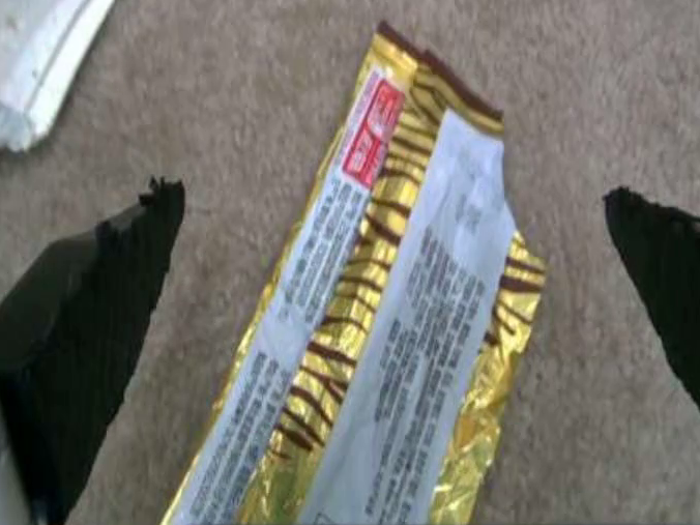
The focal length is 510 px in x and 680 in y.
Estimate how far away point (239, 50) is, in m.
0.173
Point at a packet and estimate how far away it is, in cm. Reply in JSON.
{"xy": [360, 404], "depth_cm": 13.3}
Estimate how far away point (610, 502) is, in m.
0.147
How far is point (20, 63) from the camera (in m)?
0.149
